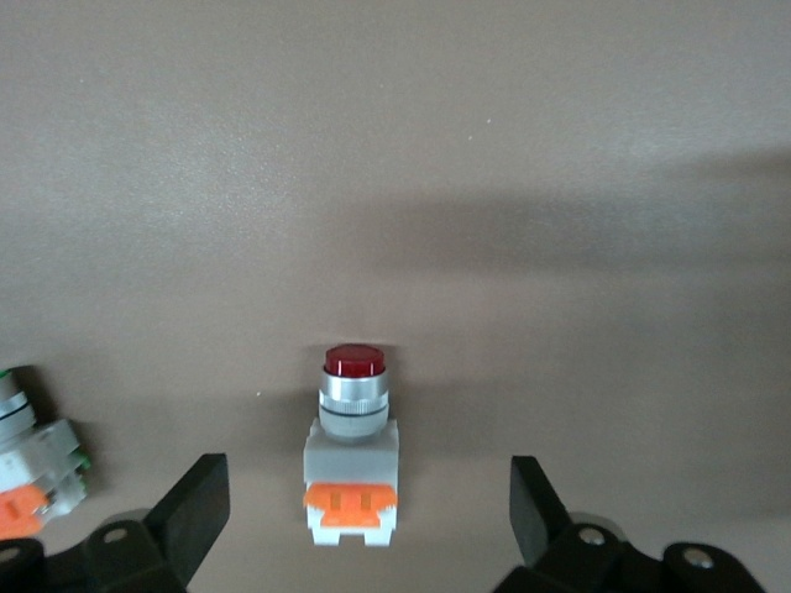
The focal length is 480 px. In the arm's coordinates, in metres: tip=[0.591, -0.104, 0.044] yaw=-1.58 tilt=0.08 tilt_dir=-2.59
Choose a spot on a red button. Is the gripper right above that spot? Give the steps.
Red button: at (354, 458)
Going straight down, the gripper lands at: (370, 454)
Offset right in the picture ≈ -0.007 m
Offset up in the picture ≈ -0.002 m
Picture right, in the arm's axes = (cos(yaw), sin(yaw)) = (cos(-1.58), sin(-1.58)) = (-0.009, -1.000)
Picture up, in the arm's axes = (-sin(yaw), cos(yaw)) = (1.000, -0.009)
Move = offset right * picture right + offset up * picture up = -0.007 * (-0.009, -1.000) + (-0.002) * (1.000, -0.009) = (-0.002, 0.007) m
Target = tip + move = (0.591, -0.104) + (-0.002, 0.007) = (0.589, -0.097) m
Distance to move = sqrt((-0.002)^2 + 0.007^2) = 0.007 m
Lined up (within 0.02 m)? 0.007 < 0.02, so yes
